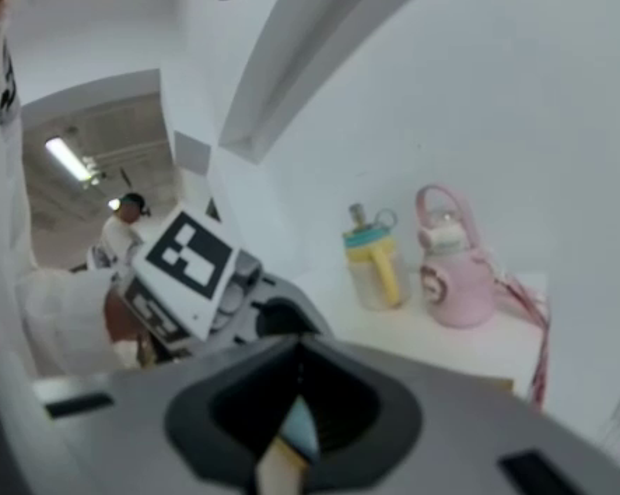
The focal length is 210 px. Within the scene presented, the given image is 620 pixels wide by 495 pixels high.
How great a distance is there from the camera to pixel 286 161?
2.561 feet

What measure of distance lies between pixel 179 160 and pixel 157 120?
233.0 centimetres

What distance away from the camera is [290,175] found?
2.605 ft

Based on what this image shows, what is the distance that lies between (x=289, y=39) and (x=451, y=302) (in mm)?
697

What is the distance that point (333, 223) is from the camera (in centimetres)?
70.3

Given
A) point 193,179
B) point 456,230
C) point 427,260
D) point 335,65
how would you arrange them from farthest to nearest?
point 193,179 > point 335,65 > point 427,260 > point 456,230

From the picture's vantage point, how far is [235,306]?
0.16m

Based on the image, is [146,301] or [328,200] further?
[328,200]

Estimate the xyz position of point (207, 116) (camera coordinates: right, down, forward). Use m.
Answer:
(-0.492, -0.634, 0.853)

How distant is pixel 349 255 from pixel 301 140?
0.46 meters

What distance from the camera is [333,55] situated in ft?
1.38

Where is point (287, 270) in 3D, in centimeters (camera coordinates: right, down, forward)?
(-10.5, 11.0, 99.2)

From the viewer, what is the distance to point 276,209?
3.254 ft

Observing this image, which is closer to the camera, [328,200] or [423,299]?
[423,299]

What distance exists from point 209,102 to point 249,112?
0.886 ft

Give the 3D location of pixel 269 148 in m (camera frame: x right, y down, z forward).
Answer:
(-0.171, -0.420, 0.835)

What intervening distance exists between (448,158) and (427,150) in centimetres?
4.6

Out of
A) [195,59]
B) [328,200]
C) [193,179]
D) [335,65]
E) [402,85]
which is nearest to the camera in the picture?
[402,85]

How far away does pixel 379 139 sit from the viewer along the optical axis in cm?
44.8

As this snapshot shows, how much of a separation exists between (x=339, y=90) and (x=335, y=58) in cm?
8.7

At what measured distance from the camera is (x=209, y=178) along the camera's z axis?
111.2 cm

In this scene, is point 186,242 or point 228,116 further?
point 228,116

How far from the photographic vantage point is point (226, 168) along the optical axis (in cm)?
88.6
